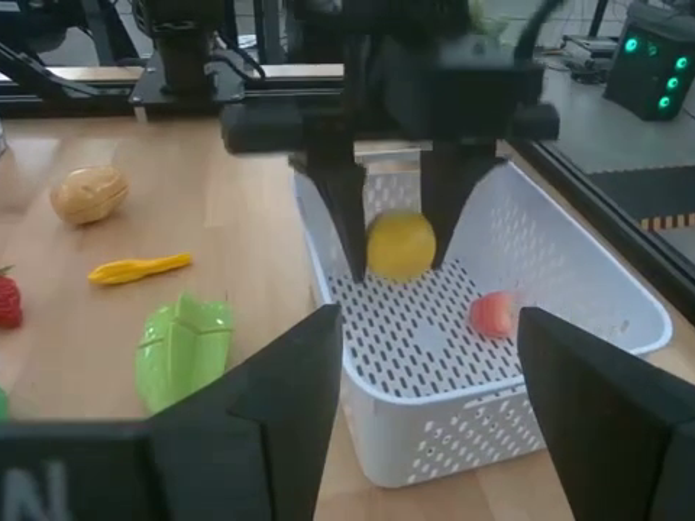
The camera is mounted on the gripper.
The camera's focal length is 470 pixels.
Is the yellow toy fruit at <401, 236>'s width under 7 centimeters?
yes

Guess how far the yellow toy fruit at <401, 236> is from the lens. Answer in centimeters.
Roughly 26.7 centimeters.

